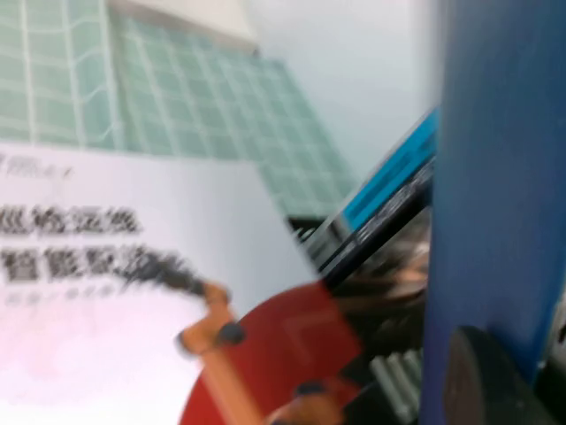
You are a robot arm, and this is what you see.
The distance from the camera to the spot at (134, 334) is 25.7 cm.
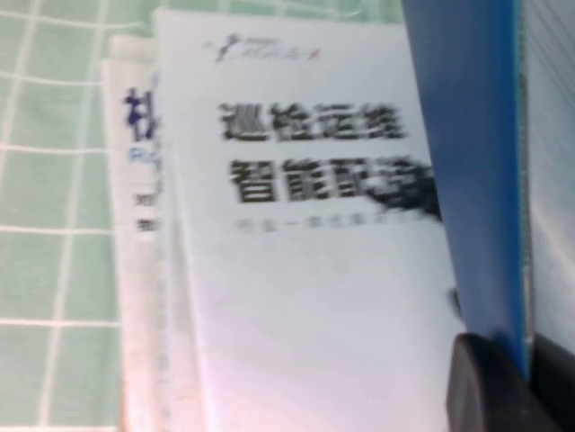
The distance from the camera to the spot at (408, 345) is 18.1 cm.
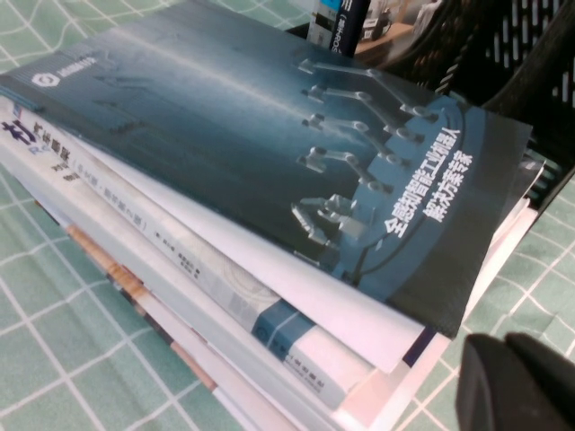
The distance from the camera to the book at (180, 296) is 26.6 cm.
